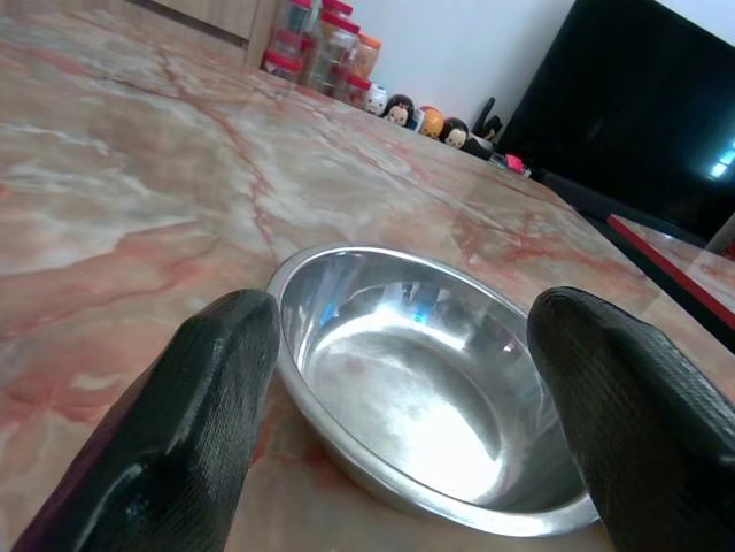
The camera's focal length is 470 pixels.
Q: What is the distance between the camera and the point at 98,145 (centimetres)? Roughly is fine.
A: 36 cm or so.
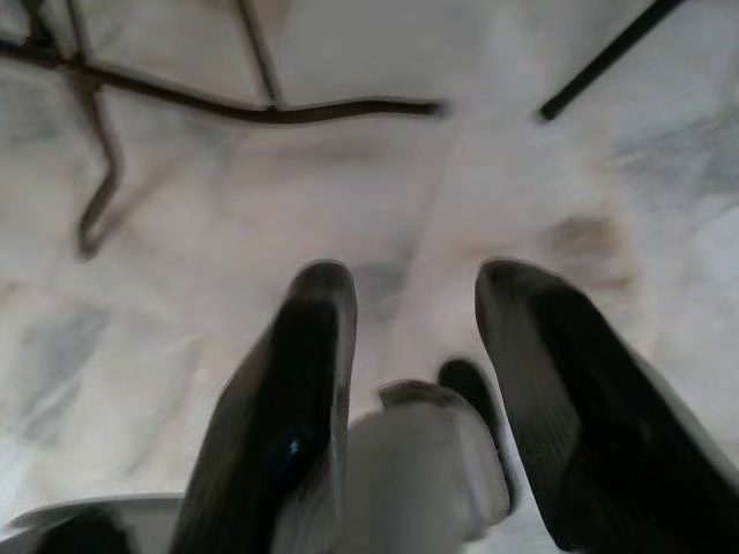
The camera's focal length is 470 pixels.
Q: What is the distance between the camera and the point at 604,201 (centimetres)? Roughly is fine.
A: 62 cm or so.
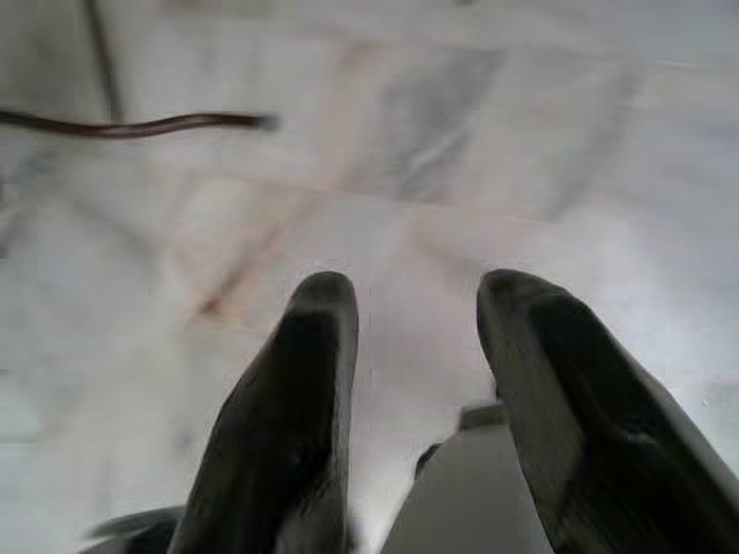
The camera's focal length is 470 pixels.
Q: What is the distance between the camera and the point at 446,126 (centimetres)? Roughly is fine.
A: 73 cm or so.
